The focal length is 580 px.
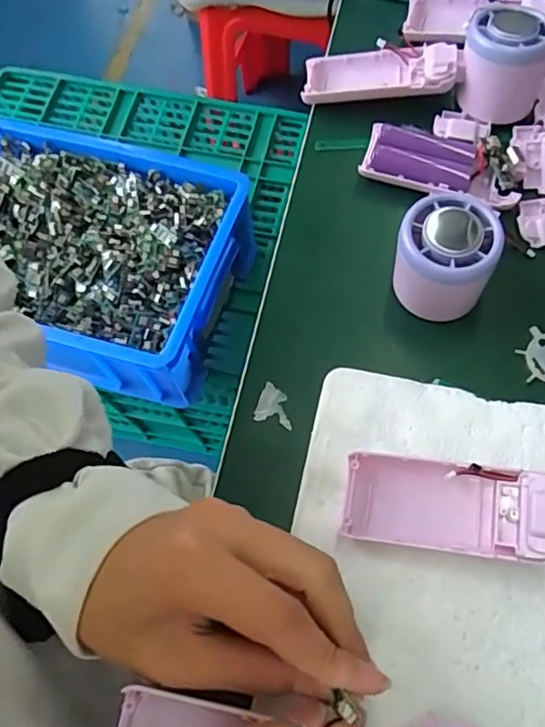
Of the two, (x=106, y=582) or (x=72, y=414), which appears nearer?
(x=106, y=582)

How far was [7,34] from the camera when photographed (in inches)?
68.25

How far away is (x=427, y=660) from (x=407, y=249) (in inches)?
8.09

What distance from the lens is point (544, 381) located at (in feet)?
1.041

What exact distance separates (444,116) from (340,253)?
119 millimetres

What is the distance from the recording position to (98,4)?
5.230 feet

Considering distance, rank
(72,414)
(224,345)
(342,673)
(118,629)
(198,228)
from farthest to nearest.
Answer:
(224,345)
(198,228)
(72,414)
(118,629)
(342,673)

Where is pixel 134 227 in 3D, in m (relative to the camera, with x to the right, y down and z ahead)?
(-0.151, -0.152, 0.678)

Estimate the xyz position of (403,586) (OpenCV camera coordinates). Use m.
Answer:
(0.065, 0.109, 0.275)

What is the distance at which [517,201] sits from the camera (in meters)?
0.360

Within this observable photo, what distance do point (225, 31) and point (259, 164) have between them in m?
0.283

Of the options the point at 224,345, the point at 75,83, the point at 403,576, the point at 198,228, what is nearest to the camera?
the point at 403,576

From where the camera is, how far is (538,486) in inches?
10.13

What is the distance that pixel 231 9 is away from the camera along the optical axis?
0.920 meters

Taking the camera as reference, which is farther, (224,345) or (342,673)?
(224,345)

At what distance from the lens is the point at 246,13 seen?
92.8 centimetres

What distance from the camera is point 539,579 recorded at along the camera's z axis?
27.1 centimetres

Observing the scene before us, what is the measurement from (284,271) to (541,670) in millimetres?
291

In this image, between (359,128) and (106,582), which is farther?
(359,128)

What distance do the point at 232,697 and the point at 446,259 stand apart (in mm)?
226

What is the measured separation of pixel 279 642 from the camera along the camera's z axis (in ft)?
0.698

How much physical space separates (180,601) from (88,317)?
1.692 feet

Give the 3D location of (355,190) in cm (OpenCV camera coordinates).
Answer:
(6.0, -12.0, 40.2)
